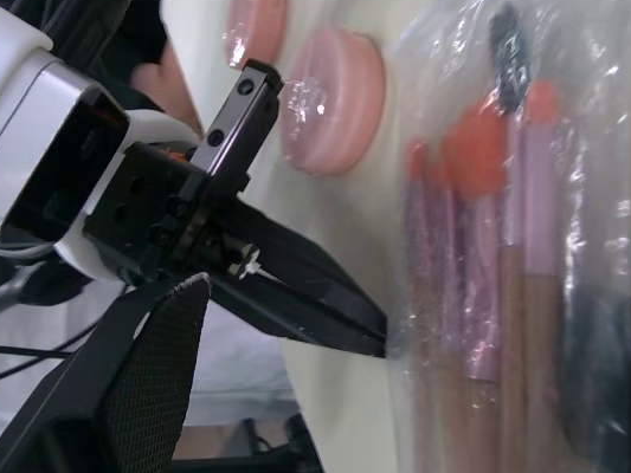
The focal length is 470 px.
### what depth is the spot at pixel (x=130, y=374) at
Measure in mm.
~65mm

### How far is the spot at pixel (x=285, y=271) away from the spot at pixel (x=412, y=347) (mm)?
~42mm

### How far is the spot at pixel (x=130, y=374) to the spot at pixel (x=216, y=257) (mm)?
~75mm

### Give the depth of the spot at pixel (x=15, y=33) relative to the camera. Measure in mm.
~90mm

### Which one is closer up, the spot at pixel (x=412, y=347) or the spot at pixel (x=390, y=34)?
the spot at pixel (x=412, y=347)

